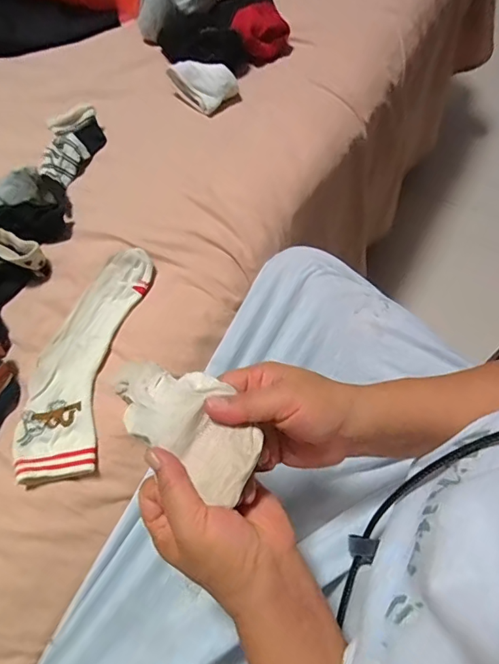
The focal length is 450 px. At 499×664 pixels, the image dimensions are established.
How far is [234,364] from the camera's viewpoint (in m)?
0.495

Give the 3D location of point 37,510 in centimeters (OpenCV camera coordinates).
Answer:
(-20.3, 17.1, 42.8)

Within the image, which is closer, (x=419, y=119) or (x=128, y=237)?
(x=128, y=237)

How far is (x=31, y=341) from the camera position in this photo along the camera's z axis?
513 millimetres

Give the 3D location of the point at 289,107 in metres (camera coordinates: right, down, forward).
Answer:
(0.054, -0.305, 0.606)

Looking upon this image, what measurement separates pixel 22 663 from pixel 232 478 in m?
0.307

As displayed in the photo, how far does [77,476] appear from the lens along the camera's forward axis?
17.27 inches

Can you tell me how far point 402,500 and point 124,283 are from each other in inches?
14.40

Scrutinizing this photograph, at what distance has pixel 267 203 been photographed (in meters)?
0.562

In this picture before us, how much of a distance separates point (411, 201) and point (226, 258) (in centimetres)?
101.7

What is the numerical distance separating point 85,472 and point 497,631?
0.363 m

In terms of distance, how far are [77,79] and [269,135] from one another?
13.33 inches

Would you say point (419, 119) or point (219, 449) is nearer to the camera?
point (219, 449)

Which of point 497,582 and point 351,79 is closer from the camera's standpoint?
point 497,582

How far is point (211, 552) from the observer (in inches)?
10.20

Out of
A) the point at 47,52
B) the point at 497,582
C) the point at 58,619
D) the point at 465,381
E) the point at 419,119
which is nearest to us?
the point at 497,582

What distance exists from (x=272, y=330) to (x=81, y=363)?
8.36 inches

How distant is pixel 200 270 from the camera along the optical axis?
1.731 feet

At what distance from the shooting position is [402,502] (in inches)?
12.65

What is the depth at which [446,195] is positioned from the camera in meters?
1.324

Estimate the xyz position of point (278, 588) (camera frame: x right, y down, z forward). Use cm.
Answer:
(1.7, 15.1, 26.2)

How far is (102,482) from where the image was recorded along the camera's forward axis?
44.9cm

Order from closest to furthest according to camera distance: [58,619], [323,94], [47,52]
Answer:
1. [58,619]
2. [323,94]
3. [47,52]
